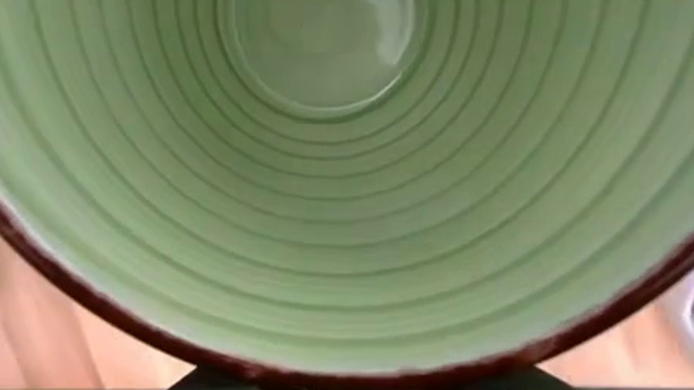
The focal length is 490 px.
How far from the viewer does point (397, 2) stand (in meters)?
0.132

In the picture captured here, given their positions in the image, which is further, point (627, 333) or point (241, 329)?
point (627, 333)

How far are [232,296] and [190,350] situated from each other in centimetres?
1.2

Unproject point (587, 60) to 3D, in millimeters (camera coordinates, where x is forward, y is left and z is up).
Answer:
(86, -40, 23)

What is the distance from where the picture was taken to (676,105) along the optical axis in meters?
0.072

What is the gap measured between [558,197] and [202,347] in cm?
5.8

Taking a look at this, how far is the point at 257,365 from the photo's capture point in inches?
2.42

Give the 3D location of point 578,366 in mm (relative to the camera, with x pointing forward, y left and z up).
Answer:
(337, -155, -116)

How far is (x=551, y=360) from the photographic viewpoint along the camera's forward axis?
0.335 m

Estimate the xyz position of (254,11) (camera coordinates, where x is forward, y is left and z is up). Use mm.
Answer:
(129, 25, 50)

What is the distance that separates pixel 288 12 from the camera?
131 millimetres

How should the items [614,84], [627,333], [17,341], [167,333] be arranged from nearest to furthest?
[167,333] → [614,84] → [17,341] → [627,333]

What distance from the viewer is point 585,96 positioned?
85 millimetres

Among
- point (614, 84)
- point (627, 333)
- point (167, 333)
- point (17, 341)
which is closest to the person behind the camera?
point (167, 333)

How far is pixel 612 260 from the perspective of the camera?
6.6 cm

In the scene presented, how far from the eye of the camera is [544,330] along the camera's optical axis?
0.206 ft

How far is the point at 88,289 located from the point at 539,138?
0.251ft

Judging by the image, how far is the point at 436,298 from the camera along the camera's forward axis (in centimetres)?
7.3

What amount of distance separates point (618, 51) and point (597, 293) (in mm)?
41

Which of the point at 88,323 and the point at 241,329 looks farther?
the point at 88,323

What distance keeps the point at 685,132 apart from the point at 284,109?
0.303 feet

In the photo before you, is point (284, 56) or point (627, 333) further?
point (627, 333)
